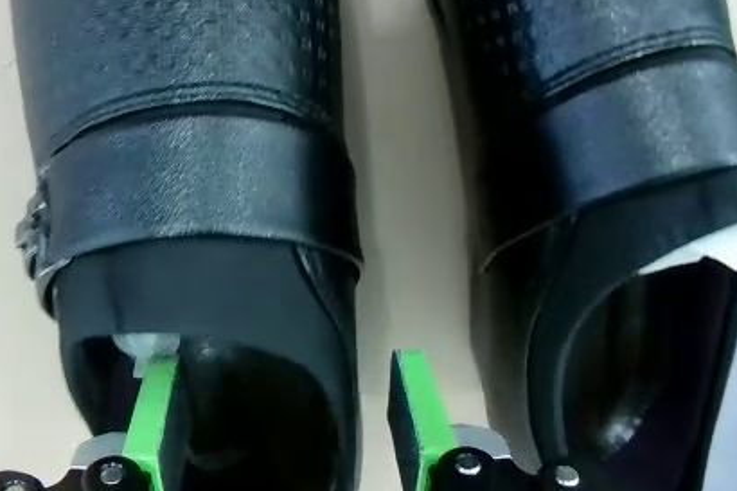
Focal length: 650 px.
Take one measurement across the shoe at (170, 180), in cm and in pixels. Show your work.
True size ≈ 6.4 cm
Opposite edges: (37, 186), (354, 172)
Size in the image = √((354 − 37)² + (186 − 172)²) = 317 px
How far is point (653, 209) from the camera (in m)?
0.110
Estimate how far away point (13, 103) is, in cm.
19.6
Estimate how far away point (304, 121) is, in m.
0.123
